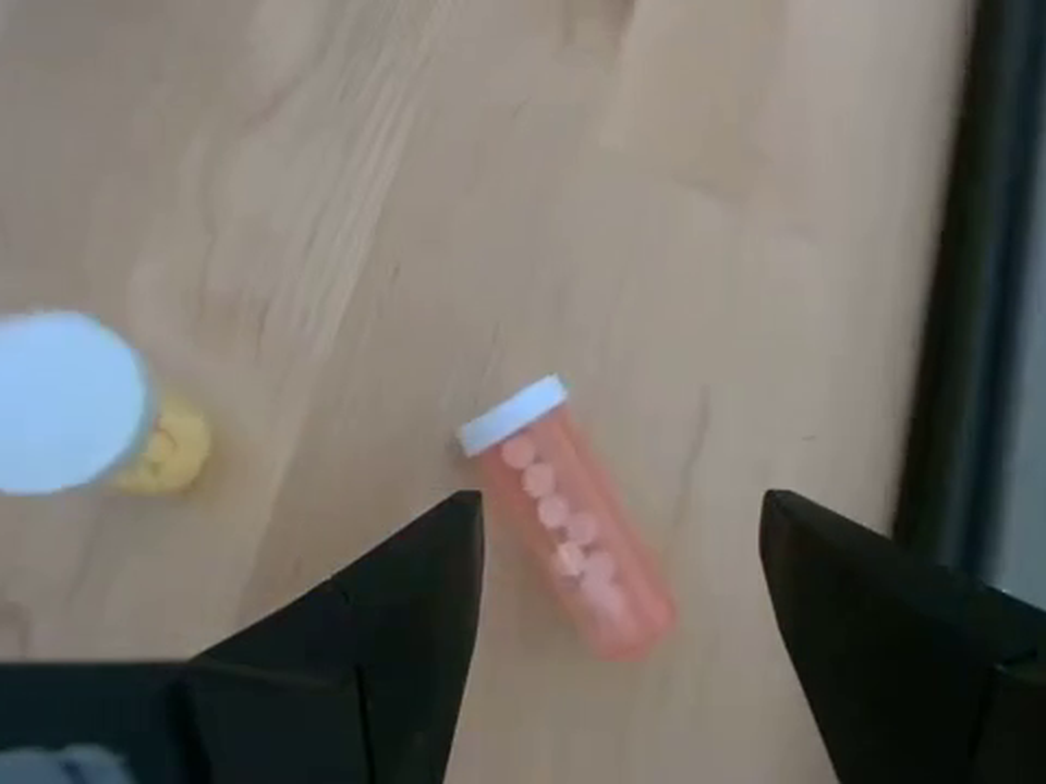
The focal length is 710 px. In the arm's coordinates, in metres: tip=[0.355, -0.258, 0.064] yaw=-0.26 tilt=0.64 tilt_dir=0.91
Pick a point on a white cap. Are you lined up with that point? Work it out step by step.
White cap: pixel (515, 414)
Going straight down, the gripper lands at: (537, 527)
Offset right in the image ≈ -0.006 m
Offset up in the image ≈ 0.024 m
Image right, in the arm's axes = (cos(yaw), sin(yaw)) = (cos(-0.26), sin(-0.26)) = (0.966, -0.257)
Image up, in the arm's axes = (-sin(yaw), cos(yaw)) = (0.257, 0.966)
Move = offset right × image right + offset up × image up = -0.006 × (0.966, -0.257) + 0.024 × (0.257, 0.966) = (0.000, 0.025) m
Goal = tip + move = (0.355, -0.258) + (0.000, 0.025) = (0.355, -0.233) m
Length of the move = √(0.000² + 0.025²) = 0.025 m
Lined up (within 0.02 m)? 0.025 ≥ 0.02, so no
